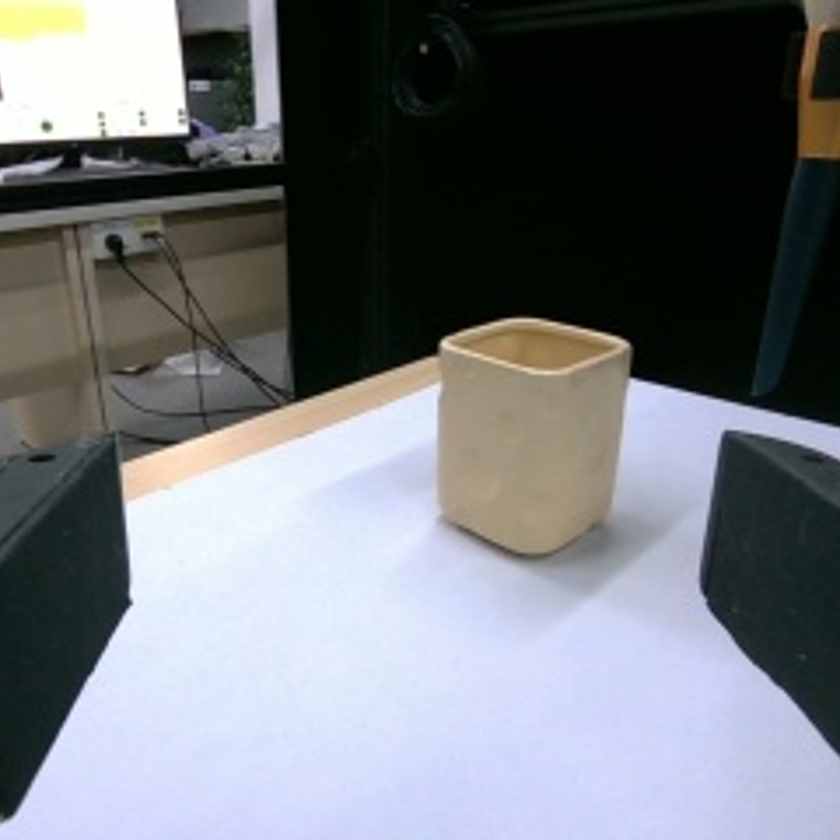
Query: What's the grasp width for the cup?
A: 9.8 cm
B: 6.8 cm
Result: A: 9.8 cm
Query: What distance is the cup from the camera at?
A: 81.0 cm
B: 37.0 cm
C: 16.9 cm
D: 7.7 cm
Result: B: 37.0 cm
